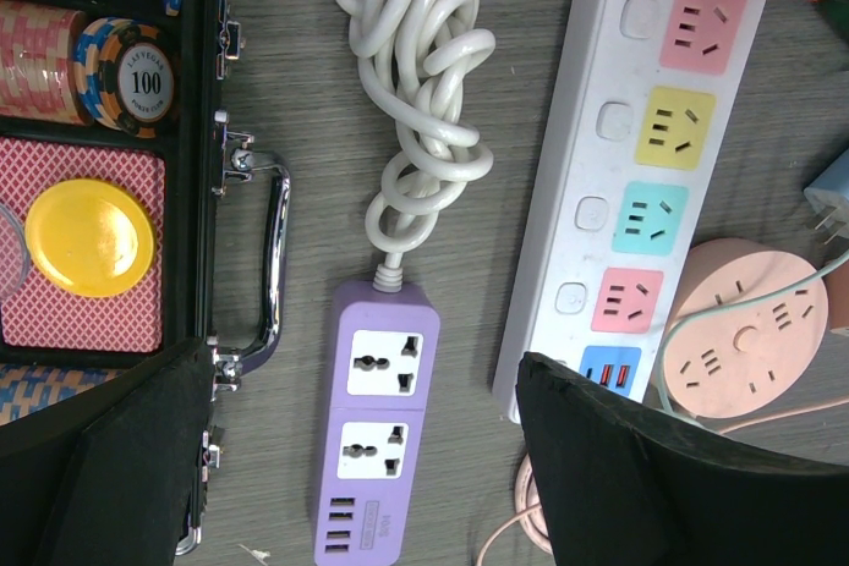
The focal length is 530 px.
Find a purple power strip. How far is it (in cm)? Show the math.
Location: (374, 428)
Edge pixels: (325, 422), (419, 432)
Apparent size = √((419 − 325)² + (432 − 422)²) = 95 px
Physical size ≈ 4.9 cm
Depth = focal length × physical size ÷ apparent size = 530 × 4.9 ÷ 95 = 27.3 cm
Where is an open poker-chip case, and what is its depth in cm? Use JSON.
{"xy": [43, 234], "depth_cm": 21.2}
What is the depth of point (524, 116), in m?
0.26
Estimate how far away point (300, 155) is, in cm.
24.6
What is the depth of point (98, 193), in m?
0.21
